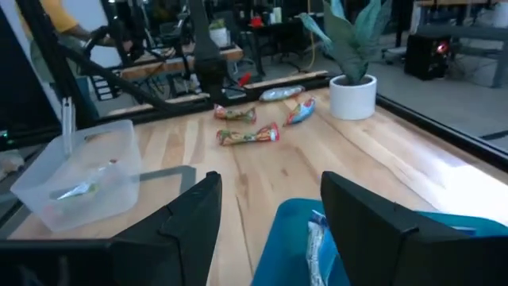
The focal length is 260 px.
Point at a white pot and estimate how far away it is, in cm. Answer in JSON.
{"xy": [352, 98], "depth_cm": 52.7}
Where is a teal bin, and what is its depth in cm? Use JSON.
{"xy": [282, 270], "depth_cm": 25.3}
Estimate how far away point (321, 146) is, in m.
0.475
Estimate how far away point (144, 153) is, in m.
0.553
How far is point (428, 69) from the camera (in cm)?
305.9
